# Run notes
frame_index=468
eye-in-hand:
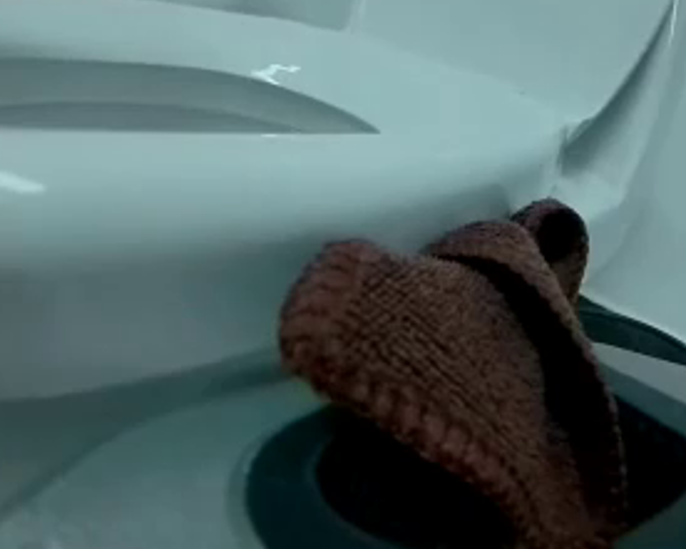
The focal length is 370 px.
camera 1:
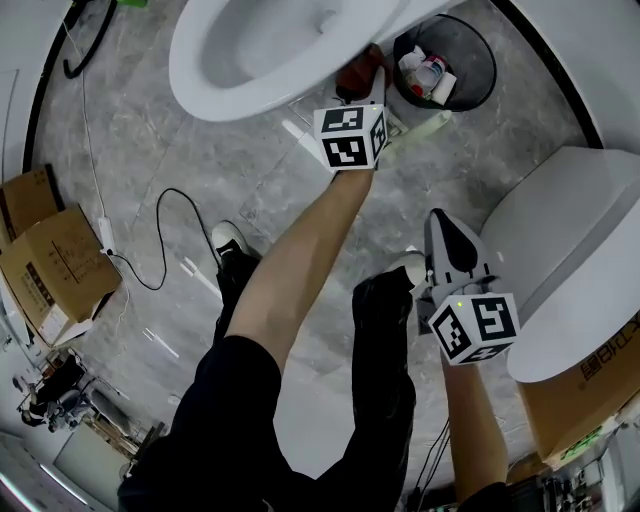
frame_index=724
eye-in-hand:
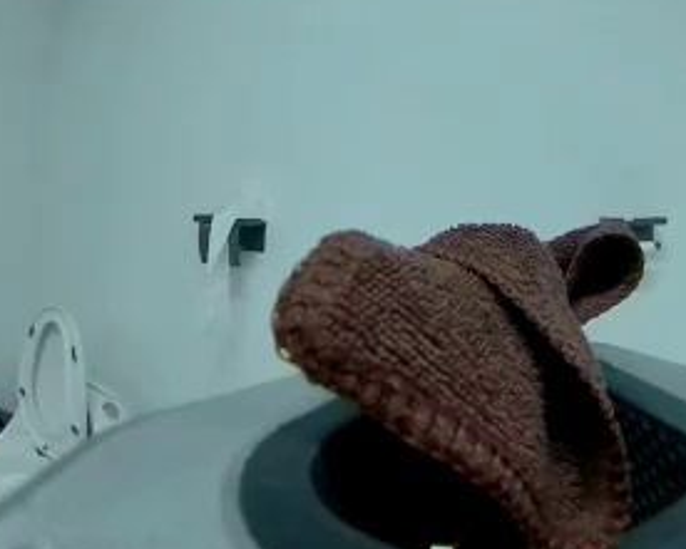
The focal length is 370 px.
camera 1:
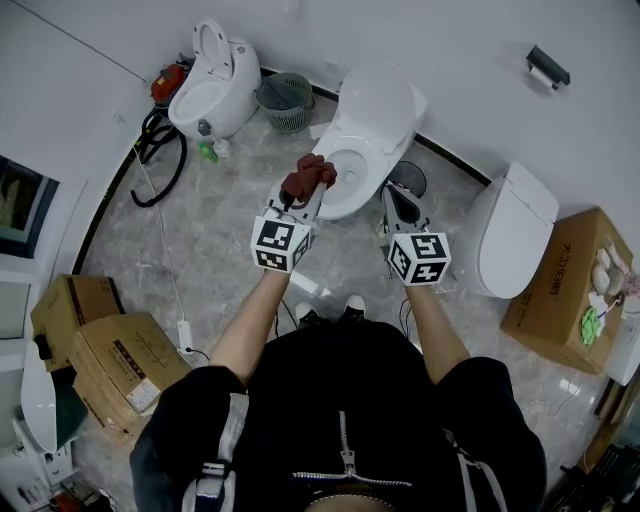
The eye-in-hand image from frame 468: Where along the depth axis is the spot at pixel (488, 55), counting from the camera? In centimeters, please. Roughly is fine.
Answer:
28 cm
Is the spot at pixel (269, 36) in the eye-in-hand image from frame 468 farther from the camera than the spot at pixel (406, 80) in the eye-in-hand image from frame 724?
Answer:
no
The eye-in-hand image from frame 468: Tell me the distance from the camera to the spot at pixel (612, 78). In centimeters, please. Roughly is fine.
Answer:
20 cm
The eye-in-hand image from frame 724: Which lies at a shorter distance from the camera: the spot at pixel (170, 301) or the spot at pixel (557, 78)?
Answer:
the spot at pixel (557, 78)
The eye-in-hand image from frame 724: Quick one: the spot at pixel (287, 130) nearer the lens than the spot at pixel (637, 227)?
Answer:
no
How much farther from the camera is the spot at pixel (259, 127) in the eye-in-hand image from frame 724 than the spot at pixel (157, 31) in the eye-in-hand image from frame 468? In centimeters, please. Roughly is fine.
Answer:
86 cm
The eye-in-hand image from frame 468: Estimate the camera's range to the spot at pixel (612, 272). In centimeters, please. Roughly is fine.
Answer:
59 cm
